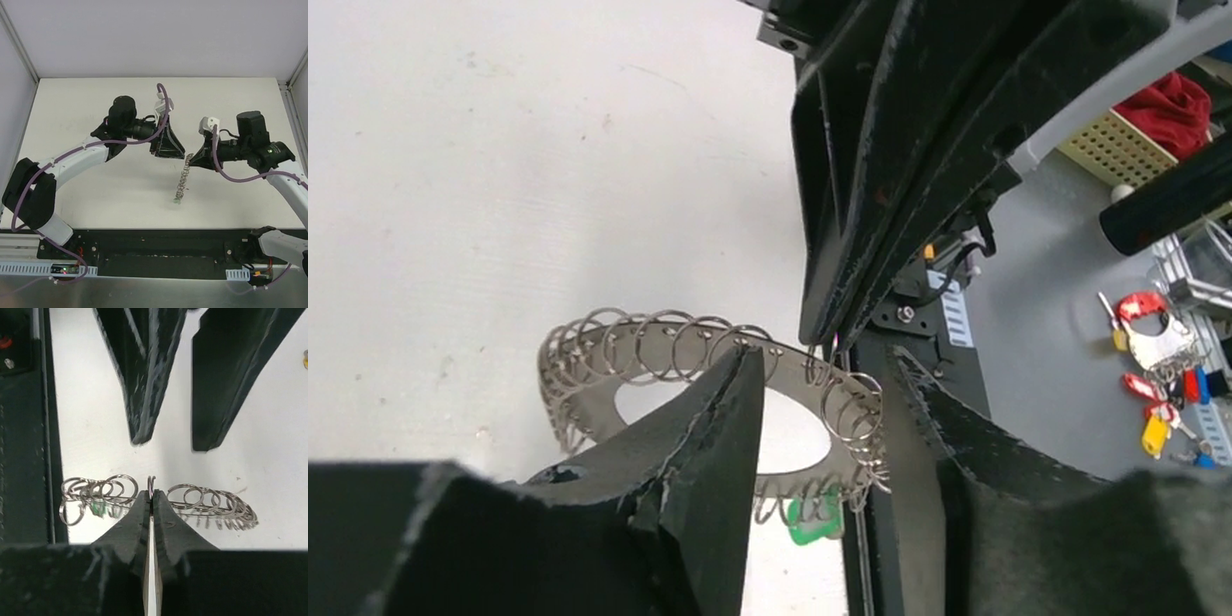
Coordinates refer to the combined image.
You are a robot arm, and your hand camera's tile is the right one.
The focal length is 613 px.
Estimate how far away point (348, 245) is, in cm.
32.3
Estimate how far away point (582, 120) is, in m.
0.438
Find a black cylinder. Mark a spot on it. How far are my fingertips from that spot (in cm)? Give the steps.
Where the fingertips would meet: at (821, 357), depth ≈ 14.9 cm
Black cylinder: at (1207, 182), depth ≈ 67.0 cm
Forward = object depth - fingertip depth = 67.0 - 14.9 = 52.1 cm
Right of the fingertips ≈ 42.3 cm
Down from the fingertips ≈ -13.0 cm
Straight-line distance = √(forward² + right² + down²) = √(52.1² + 42.3² + (-13.0)²) = 68.4 cm
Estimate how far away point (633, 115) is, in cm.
46.4
